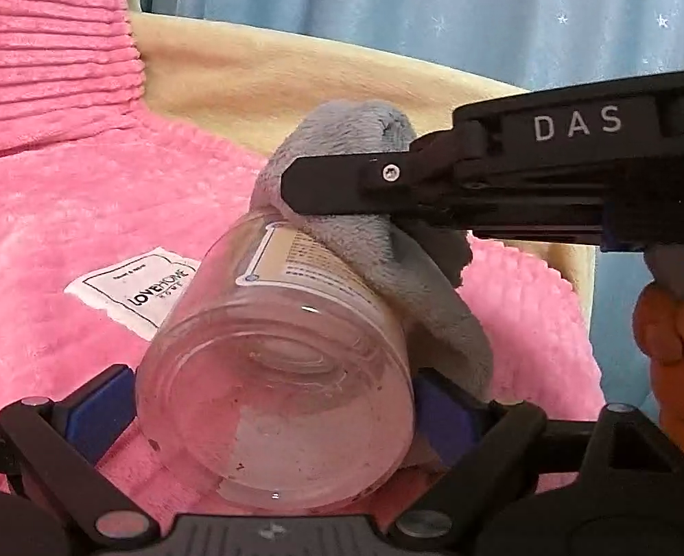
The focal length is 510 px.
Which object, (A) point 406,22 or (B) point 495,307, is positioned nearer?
(B) point 495,307

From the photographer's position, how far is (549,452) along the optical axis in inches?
3.65

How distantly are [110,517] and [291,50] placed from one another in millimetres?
539

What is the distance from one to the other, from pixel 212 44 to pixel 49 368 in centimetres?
47.3

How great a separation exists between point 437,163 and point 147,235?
23.9 cm

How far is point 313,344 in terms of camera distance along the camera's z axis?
11.7 centimetres

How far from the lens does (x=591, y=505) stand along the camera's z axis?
0.063 m

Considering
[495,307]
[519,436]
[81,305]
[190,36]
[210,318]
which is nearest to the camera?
[519,436]

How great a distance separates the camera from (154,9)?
2.106ft

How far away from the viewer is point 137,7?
0.599 metres

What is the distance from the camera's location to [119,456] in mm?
159

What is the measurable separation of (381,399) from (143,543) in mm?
75

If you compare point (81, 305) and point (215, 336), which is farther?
point (81, 305)

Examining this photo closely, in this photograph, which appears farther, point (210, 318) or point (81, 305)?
point (81, 305)

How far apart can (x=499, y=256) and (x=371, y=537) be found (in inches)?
17.88

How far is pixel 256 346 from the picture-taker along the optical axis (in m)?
0.117

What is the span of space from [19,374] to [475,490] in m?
0.181

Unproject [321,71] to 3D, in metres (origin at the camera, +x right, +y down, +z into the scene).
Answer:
(-0.018, -0.221, 0.518)

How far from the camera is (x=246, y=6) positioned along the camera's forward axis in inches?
26.76

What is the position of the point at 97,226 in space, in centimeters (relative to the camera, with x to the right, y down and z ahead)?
(-15.8, -3.3, 30.3)

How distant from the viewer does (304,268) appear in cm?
12.5

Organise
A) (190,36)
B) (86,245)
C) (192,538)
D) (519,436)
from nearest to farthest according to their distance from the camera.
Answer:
(192,538) < (519,436) < (86,245) < (190,36)

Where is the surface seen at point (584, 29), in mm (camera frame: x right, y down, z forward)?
(341, -325, 575)
